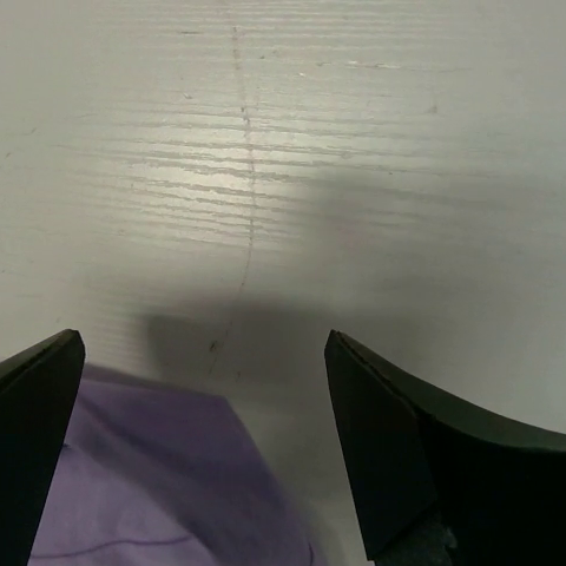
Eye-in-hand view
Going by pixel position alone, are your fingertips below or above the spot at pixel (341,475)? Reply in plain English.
The fingertips appear above the spot at pixel (341,475) in the picture.
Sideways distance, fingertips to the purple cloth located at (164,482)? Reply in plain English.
1.8 cm to the left to line up with the purple cloth.
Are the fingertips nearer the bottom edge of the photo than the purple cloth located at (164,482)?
No.
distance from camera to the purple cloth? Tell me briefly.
19.1 cm, roughly.
